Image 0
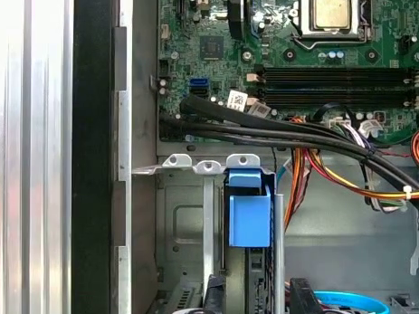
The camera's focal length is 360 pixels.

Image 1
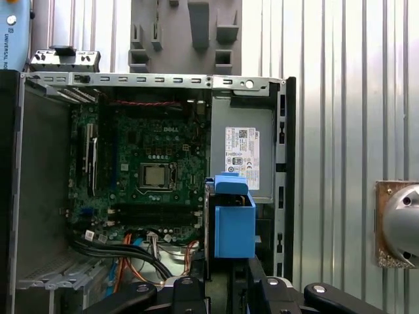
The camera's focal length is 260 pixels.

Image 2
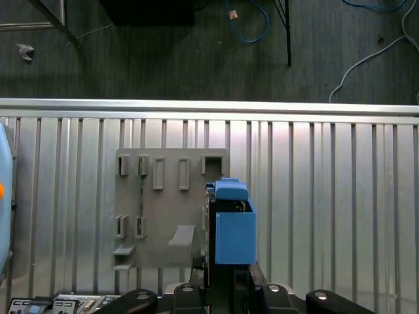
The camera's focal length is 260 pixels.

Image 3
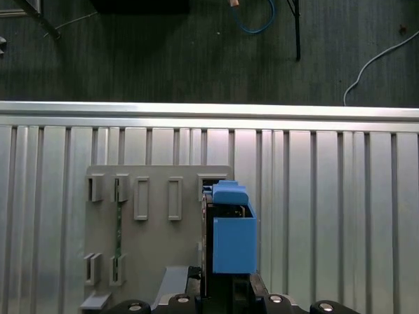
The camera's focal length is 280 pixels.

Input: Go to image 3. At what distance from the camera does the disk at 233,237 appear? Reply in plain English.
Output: That's 12 centimetres.
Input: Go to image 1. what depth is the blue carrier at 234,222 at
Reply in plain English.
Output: Around 13 centimetres.
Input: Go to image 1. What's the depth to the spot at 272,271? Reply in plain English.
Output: It's about 31 centimetres away.
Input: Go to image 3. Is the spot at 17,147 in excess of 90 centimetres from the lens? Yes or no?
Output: No
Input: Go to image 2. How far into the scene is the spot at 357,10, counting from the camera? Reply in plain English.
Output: The depth is 136 centimetres.
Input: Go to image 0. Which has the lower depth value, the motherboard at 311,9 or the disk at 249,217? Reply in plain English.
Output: That would be the disk.
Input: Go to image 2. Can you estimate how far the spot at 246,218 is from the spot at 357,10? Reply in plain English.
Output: Around 168 centimetres, point to point.
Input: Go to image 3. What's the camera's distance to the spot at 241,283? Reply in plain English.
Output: Estimated at 12 centimetres.
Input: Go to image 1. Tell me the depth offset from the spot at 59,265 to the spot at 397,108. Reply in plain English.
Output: by 10 centimetres
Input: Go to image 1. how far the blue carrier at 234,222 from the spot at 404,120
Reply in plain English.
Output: approx 52 centimetres
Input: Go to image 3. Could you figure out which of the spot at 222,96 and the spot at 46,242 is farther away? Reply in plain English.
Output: Looks like the spot at 222,96.
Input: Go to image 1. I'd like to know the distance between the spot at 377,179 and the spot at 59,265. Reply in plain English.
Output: I get 56 centimetres.
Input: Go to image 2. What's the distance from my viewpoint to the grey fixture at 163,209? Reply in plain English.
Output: About 47 centimetres from the camera.
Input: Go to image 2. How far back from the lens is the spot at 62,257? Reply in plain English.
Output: The depth is 47 centimetres.
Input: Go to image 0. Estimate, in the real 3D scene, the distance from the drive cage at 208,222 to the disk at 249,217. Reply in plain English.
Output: roughly 2 centimetres
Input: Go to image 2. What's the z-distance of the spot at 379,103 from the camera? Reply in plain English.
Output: Looks like 133 centimetres.
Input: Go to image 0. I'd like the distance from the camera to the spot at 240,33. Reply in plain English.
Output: 28 centimetres, roughly.
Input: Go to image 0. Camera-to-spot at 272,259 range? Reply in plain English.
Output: Around 19 centimetres.
